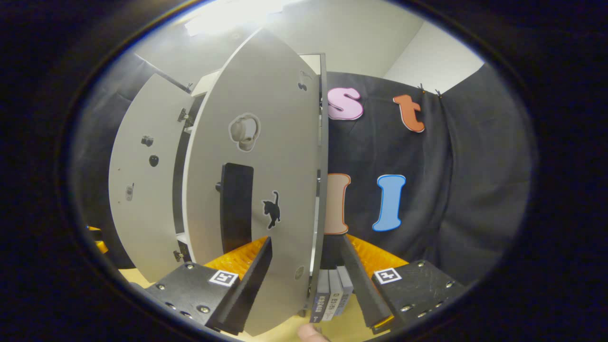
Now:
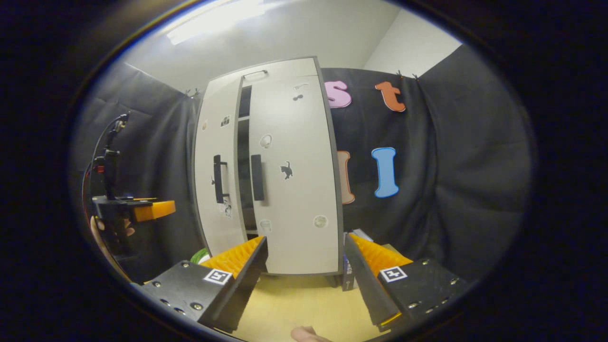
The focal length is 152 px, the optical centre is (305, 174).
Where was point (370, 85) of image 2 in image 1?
[387, 97]
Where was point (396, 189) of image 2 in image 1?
[398, 223]
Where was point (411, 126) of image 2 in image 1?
[428, 151]
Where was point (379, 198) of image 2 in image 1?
[376, 231]
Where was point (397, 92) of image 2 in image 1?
[417, 108]
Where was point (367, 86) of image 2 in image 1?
[383, 97]
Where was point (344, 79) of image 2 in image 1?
[358, 86]
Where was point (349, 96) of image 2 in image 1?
[361, 107]
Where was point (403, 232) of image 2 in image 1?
hidden
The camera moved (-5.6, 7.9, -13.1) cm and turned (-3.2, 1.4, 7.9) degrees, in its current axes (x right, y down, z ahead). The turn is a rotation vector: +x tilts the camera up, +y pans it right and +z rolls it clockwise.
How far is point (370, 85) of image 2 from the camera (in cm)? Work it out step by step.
Match in image 1: (387, 97)
Lens distortion: too large to triangulate
Depth ≈ 76.3 cm
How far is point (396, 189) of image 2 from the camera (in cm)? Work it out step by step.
Match in image 1: (398, 223)
Lens distortion: too large to triangulate
Depth ≈ 77.5 cm
